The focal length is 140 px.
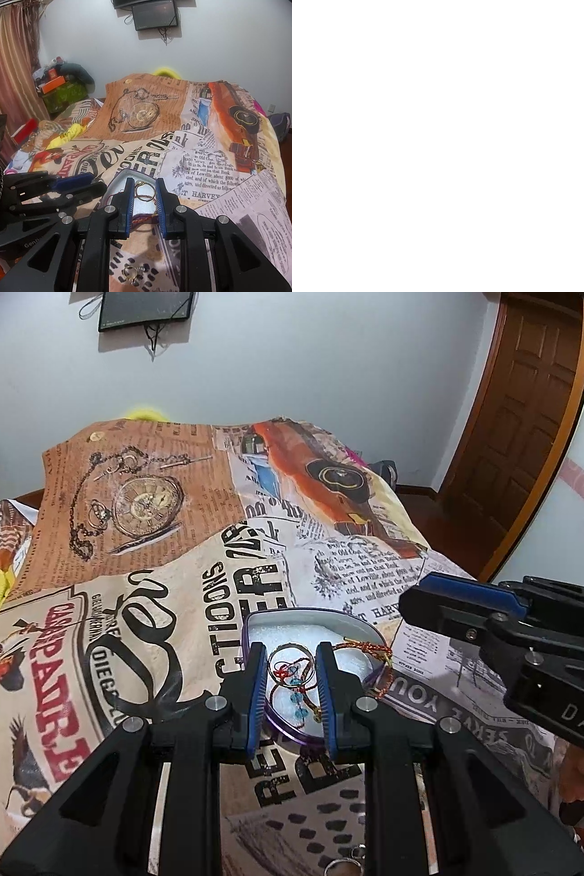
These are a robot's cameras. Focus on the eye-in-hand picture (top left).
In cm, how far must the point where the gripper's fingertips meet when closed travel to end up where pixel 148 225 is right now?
9.4

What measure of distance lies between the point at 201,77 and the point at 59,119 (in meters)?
1.32

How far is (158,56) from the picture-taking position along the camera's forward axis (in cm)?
112.5

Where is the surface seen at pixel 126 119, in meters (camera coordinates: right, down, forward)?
(-0.078, -0.102, 0.534)

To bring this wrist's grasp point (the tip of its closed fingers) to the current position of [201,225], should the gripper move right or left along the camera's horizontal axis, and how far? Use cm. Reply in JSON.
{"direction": "right", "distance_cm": 3.2}

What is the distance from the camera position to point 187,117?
0.44m

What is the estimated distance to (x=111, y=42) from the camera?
3.679 ft

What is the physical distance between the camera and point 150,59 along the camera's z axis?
3.829 feet

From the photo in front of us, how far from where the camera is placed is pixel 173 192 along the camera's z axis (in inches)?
8.62

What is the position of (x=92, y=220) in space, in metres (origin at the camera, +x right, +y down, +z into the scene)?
(-0.029, 0.041, 0.064)

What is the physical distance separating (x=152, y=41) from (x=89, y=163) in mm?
1268

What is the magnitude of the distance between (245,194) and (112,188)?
0.739 feet

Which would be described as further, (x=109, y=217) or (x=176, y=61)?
(x=176, y=61)

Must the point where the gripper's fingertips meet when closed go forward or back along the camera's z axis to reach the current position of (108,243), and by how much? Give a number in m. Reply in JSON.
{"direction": "back", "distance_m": 0.073}

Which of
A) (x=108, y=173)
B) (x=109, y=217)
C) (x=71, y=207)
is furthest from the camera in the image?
(x=108, y=173)

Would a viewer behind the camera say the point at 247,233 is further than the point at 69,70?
No

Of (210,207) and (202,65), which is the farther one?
(202,65)

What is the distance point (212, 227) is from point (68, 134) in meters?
0.63

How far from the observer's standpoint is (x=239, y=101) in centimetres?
49.1

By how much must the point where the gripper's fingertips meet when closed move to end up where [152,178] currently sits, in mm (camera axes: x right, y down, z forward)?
(11, 11, 80)

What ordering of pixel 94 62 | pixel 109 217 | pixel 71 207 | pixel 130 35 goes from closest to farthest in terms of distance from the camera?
pixel 109 217 → pixel 71 207 → pixel 130 35 → pixel 94 62

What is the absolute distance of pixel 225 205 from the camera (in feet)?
0.58

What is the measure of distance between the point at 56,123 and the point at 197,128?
97.3 cm

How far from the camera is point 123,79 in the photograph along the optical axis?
62.3 centimetres

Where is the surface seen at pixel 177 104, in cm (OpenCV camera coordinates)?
(11.7, -15.2, 49.1)

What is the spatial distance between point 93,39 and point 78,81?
0.55 meters

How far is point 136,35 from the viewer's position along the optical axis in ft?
3.35
